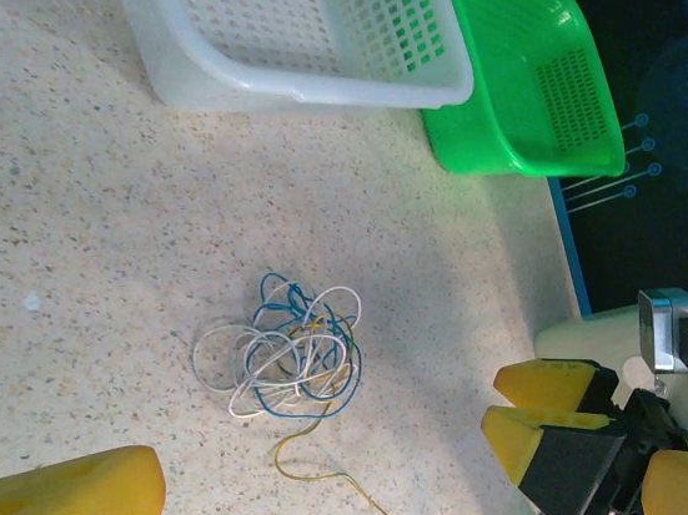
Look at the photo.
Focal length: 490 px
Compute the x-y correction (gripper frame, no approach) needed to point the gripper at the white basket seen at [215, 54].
left 0.090 m, then up 0.072 m
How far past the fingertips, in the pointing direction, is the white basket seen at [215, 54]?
0.189 m
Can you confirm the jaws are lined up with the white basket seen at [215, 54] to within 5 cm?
no
